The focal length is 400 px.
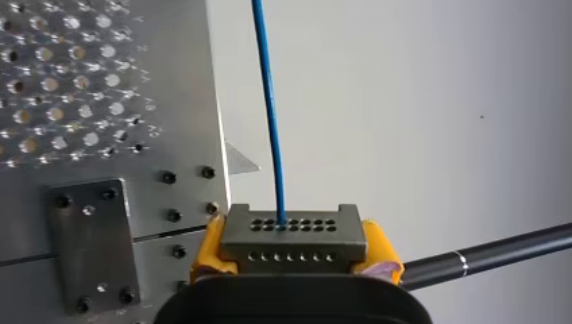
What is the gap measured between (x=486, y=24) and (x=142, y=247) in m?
0.425

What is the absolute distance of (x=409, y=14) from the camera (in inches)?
16.48

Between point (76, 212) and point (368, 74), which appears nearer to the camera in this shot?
point (76, 212)

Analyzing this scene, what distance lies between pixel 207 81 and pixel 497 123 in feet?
1.147

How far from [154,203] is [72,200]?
2.19 inches

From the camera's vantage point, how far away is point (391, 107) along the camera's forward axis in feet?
1.412

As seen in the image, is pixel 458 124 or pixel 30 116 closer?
pixel 30 116

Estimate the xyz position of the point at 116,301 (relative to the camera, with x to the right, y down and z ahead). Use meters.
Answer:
(-0.129, 0.097, 0.309)

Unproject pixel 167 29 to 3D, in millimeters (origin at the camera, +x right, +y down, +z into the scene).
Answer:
(-87, -105, 297)

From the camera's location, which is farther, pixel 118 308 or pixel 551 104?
pixel 551 104

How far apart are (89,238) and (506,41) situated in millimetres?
473

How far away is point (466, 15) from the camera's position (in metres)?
0.444

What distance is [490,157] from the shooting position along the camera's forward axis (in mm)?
483

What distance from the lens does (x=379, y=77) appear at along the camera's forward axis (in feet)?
1.378

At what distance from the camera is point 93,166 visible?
0.295 m

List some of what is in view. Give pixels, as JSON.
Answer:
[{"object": "grey connector", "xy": [293, 236]}]

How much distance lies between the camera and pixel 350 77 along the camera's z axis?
409 millimetres

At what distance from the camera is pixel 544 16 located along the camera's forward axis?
0.483 meters
